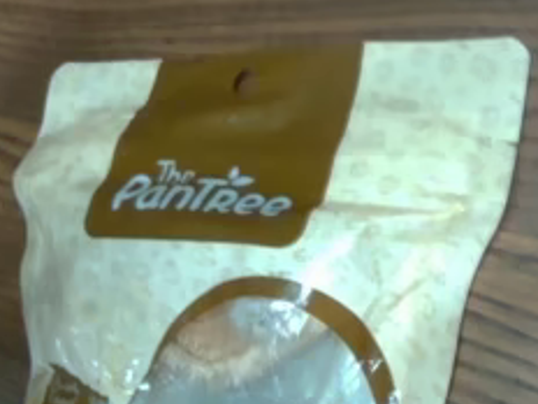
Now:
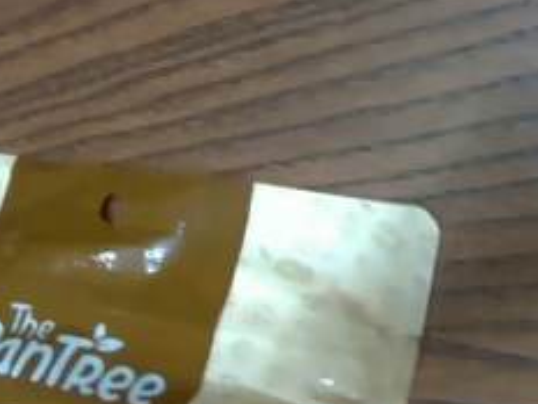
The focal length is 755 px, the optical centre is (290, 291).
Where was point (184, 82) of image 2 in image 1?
out of view
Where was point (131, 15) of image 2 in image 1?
out of view
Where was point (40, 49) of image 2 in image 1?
out of view
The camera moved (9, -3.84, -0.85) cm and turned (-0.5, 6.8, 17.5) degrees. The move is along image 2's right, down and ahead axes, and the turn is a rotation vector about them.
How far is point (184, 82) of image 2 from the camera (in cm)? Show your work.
In image 1: out of view, so can't triangulate
Depth by eye ≈ 18.2 cm
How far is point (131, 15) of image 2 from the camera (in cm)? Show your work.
In image 1: out of view, so can't triangulate
Depth by eye ≈ 18.5 cm
